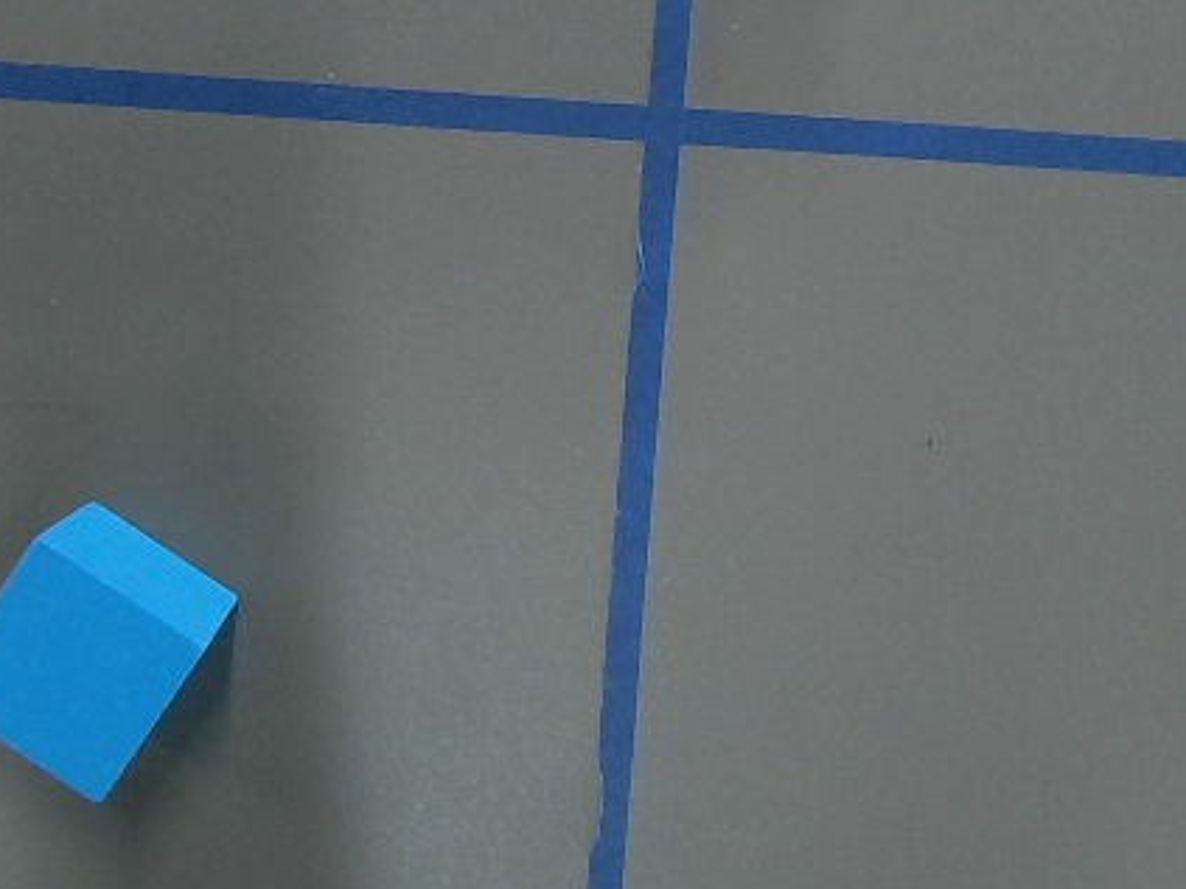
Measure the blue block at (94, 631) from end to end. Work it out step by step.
Physical size ≈ 6.7 cm
Edges: (15, 751), (155, 541)
Size in pixels = √((155 − 15)² + (751 − 541)²) = 252 px
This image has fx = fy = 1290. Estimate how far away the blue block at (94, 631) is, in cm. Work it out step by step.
Depth = focal length × physical size / size in pixels = 1290 × 6.7 / 252 = 34.3 cm
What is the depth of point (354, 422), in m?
0.373
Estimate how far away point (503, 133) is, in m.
0.369
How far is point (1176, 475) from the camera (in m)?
0.376
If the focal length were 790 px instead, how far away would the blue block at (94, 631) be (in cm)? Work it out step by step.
Depth = focal length × physical size / size in pixels = 790 × 6.7 / 252 = 21.0 cm
